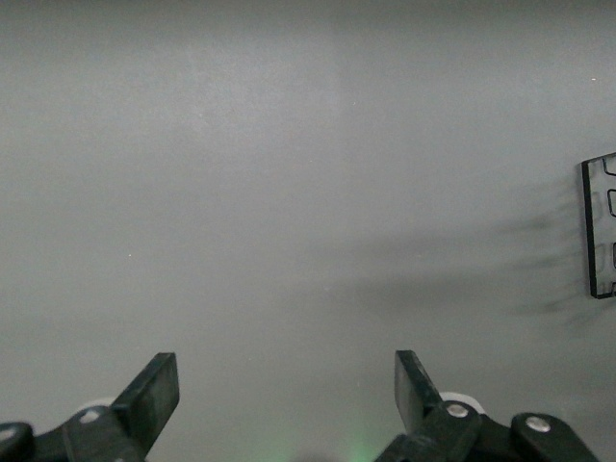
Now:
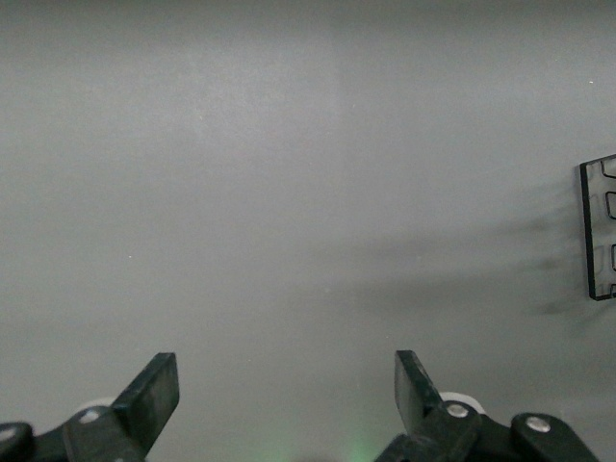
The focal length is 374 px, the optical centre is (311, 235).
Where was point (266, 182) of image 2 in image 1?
[266, 180]
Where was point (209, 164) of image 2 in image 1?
[209, 162]
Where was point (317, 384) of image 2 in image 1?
[317, 382]
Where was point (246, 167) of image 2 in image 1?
[246, 165]
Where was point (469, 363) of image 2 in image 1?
[469, 361]
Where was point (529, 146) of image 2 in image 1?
[531, 144]
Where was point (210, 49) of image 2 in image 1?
[209, 46]
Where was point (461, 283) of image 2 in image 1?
[462, 281]
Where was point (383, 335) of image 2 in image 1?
[384, 333]
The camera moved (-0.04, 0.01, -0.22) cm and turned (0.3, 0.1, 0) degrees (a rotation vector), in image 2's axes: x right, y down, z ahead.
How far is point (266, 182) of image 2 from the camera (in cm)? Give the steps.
Same point in image 1: (266, 180)
Lens distortion: small
Without the rotation = (266, 180) rotated by (-0.3, -0.1, 0) degrees = (265, 182)
Parallax in x = 265 - 266 = -1 px, too small to triangulate
Estimated depth ~ 57.8 cm
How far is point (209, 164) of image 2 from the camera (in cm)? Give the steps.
Same point in image 1: (209, 162)
Lens distortion: small
Without the rotation = (209, 162) rotated by (-0.3, -0.1, 0) degrees = (208, 164)
Parallax in x = 208 - 209 = -1 px, too small to triangulate
Estimated depth ~ 57.4 cm
